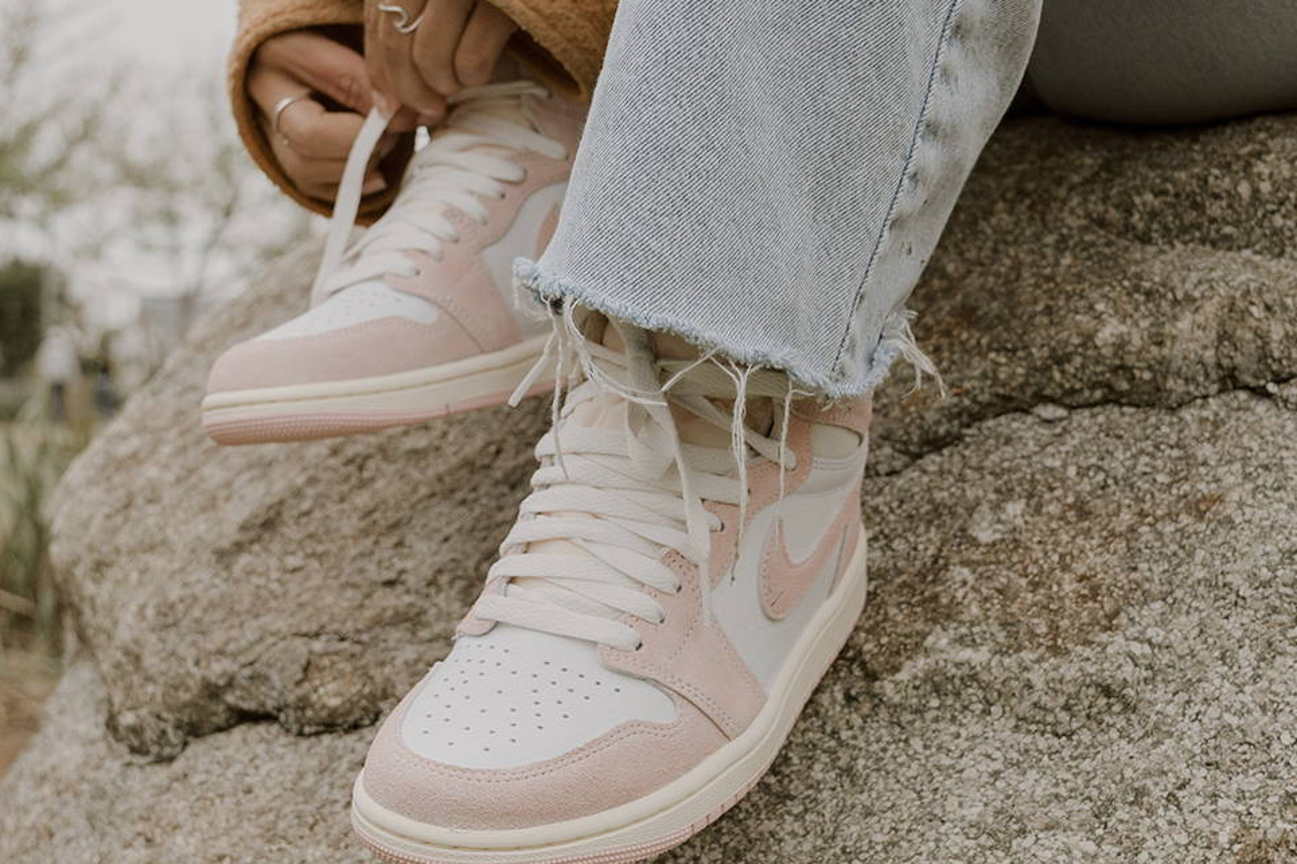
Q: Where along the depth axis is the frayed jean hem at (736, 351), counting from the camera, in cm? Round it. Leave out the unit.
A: 103
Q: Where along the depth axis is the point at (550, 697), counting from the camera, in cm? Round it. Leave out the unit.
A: 108
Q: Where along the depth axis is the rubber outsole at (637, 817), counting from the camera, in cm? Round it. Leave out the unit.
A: 107
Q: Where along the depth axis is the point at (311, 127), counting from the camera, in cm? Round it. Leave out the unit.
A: 150
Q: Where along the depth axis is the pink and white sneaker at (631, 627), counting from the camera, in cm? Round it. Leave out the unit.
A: 110
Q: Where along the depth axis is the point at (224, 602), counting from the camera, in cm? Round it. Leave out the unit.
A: 161
